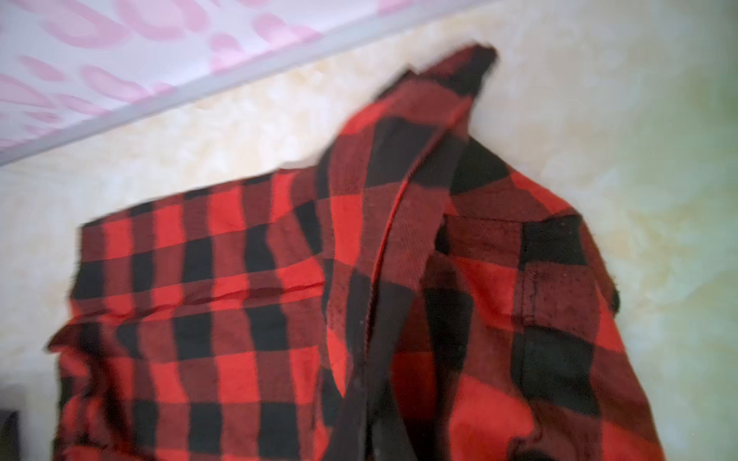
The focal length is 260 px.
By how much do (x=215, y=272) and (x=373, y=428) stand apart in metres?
0.238

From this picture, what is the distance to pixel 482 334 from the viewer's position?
0.147 meters

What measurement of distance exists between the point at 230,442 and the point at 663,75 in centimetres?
40.7

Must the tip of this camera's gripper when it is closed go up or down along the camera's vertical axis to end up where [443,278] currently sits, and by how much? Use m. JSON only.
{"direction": "up", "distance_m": 0.022}

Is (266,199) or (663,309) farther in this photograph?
(266,199)

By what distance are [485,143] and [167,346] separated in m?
0.326

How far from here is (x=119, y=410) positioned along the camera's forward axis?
272 mm

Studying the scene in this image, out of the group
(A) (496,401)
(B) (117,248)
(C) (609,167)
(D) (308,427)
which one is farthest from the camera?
(B) (117,248)

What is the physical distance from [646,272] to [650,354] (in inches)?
1.75

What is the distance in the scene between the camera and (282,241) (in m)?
0.218

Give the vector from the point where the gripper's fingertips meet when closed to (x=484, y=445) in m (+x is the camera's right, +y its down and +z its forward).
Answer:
(0.061, 0.052, 0.037)

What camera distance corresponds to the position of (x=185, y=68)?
0.288 m

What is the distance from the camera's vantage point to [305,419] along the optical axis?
205 millimetres

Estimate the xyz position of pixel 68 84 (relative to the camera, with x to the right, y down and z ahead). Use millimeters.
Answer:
(-347, -160, 300)

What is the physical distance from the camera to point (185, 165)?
10.87 inches

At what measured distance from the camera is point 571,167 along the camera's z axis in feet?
0.556

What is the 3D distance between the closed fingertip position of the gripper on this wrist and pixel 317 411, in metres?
0.135

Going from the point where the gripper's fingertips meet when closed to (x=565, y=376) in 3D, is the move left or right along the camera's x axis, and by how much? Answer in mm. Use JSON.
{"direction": "right", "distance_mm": 107}

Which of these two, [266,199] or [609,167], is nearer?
[609,167]

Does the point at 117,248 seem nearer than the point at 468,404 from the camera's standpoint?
No

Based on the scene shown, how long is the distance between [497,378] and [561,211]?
96 mm

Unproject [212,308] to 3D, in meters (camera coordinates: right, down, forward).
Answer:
(-0.145, 0.068, 0.242)

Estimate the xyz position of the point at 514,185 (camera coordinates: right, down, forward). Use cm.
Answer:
(9.3, -2.7, 16.3)

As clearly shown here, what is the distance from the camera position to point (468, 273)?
166 millimetres

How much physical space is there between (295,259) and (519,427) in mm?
175

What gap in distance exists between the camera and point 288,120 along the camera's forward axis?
0.788ft

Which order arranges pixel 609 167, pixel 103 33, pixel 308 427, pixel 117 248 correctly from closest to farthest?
1. pixel 609 167
2. pixel 308 427
3. pixel 103 33
4. pixel 117 248
